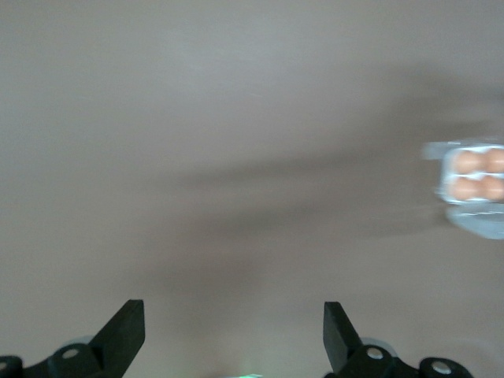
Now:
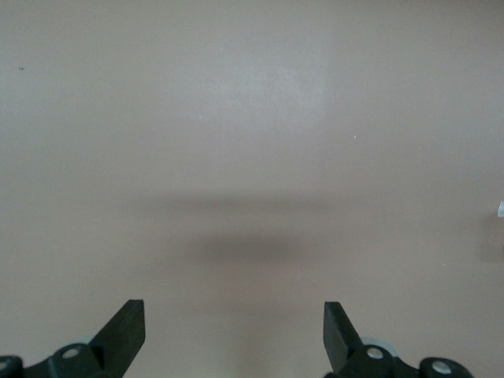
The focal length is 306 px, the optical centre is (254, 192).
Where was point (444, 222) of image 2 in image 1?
[367, 173]
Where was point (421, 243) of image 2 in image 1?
[346, 198]
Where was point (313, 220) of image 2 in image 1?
[227, 190]
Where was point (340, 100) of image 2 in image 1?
[231, 56]
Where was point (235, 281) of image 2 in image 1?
[162, 263]
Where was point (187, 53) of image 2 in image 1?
[52, 27]
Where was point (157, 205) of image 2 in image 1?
[63, 198]
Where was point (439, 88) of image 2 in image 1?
[338, 26]
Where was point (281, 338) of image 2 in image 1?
[220, 311]
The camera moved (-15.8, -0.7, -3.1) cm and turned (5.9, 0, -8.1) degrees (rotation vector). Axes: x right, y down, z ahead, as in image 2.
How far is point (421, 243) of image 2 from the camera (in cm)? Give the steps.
In image 1: (346, 198)
Lens distortion: small
Corrected for the turn = (346, 198) rotated by (-5.9, 0, 8.1) degrees = (343, 243)
Disparity in x = 343 − 421 = -78 px
Pixels from centre = 343 − 254 = 89 px
Depth = (focal length × move right − pixels from centre × move ahead) ÷ disparity = (306 × (-15.8) − 89 × (-3.1)) ÷ (-78) = (-4834.8 − (-275.9)) ÷ (-78) = -4558.9 ÷ (-78) = 58.4 cm
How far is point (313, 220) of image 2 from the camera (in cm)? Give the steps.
In image 1: (227, 190)
Lens distortion: small
Corrected for the turn = (227, 190) rotated by (-5.9, 0, 8.1) degrees = (225, 218)
Disparity in x = 225 − 313 = -88 px
Pixels from centre = 225 − 254 = -29 px
Depth = (focal length × move right − pixels from centre × move ahead) ÷ disparity = (306 × (-15.8) − (-29) × (-3.1)) ÷ (-88) = (-4834.8 − 89.9) ÷ (-88) = -4924.7 ÷ (-88) = 56.0 cm
